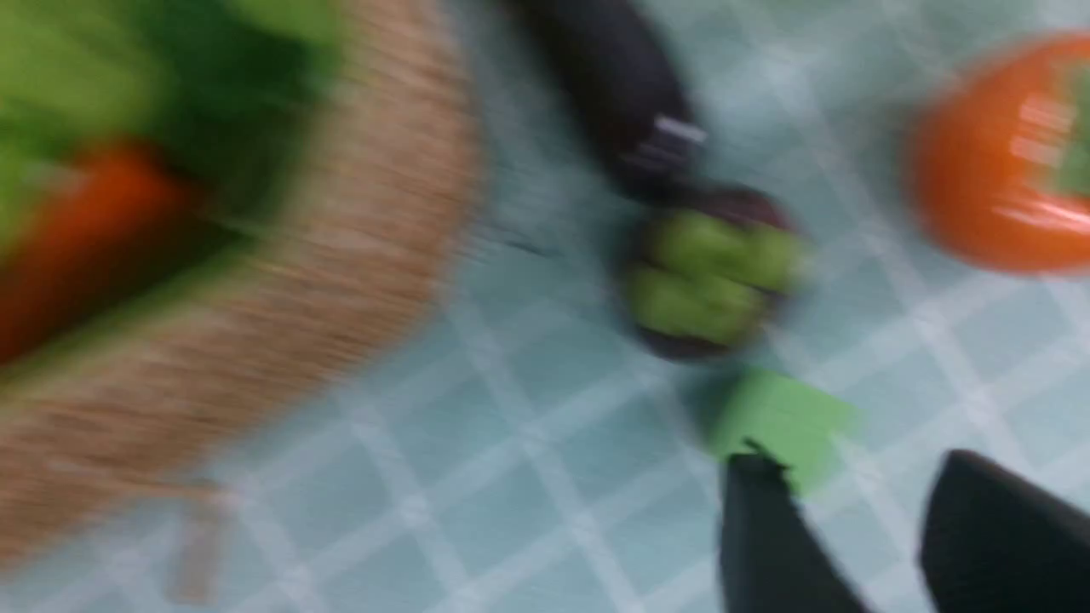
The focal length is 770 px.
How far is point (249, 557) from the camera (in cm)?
28.1
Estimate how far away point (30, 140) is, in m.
0.244
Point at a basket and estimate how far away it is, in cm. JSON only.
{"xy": [358, 198], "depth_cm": 16.4}
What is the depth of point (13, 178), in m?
0.244
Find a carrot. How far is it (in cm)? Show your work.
Pixel: (111, 218)
Edges: (40, 214), (111, 292)
Apparent span = √((111 - 40)² + (292 - 214)²) = 105 px
True span ≈ 3.3 cm
Distance = focal length × true span / apparent span = 770 × 3.3 / 105 = 24.2 cm
